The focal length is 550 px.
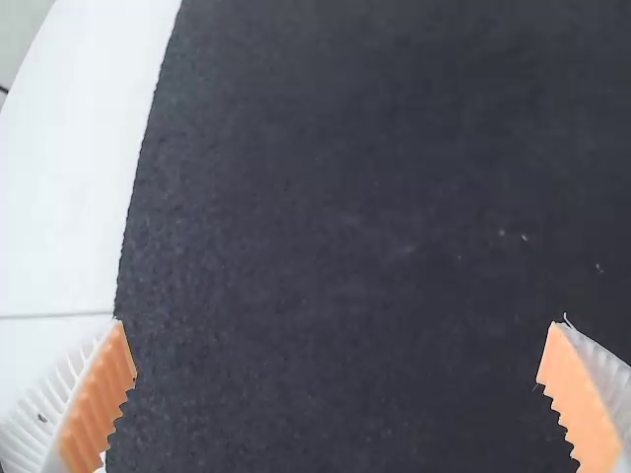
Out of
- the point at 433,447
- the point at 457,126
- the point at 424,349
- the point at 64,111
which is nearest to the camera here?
the point at 433,447

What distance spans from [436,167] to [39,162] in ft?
1.296

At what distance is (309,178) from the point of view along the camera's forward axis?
41.0 centimetres

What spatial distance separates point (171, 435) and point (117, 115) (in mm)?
319

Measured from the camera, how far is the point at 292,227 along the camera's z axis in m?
0.392

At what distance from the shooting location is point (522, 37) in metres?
0.457

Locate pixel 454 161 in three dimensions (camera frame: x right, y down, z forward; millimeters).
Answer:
(86, -64, 400)

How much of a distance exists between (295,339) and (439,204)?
0.139 metres

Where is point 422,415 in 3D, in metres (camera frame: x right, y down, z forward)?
(0.051, 0.104, 0.319)

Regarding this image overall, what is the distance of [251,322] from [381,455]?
125 millimetres

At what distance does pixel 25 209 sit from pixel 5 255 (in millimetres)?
52

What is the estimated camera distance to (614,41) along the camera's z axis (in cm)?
44.5

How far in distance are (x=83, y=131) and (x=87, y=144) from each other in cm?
2.2

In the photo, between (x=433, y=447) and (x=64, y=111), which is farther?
(x=64, y=111)

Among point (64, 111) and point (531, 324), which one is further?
point (64, 111)

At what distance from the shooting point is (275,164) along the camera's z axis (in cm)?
42.1

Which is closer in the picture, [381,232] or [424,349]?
[424,349]

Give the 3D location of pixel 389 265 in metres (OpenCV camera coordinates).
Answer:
(0.034, 0.013, 0.368)

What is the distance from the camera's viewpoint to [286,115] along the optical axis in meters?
0.444

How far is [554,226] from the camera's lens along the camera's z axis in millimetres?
364

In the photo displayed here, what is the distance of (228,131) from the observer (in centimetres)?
44.5

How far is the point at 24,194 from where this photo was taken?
465 millimetres

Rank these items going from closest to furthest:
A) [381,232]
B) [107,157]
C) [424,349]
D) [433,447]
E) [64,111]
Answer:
[433,447] → [424,349] → [381,232] → [107,157] → [64,111]
